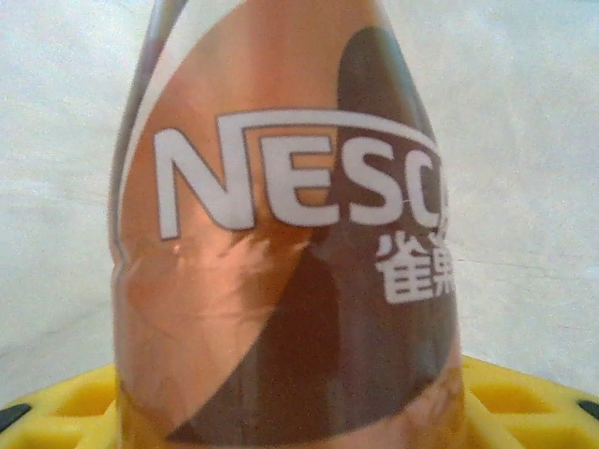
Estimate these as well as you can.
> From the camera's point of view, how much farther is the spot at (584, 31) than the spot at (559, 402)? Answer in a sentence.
The front-to-back separation from the spot at (559, 402) back to the spot at (584, 31) is 18.3 centimeters.
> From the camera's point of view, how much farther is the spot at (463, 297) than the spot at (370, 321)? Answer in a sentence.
The front-to-back separation from the spot at (370, 321) back to the spot at (463, 297) is 17.0 centimeters.
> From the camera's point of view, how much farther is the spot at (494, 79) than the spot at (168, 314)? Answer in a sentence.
The front-to-back separation from the spot at (168, 314) back to the spot at (494, 79) is 19.3 centimeters.
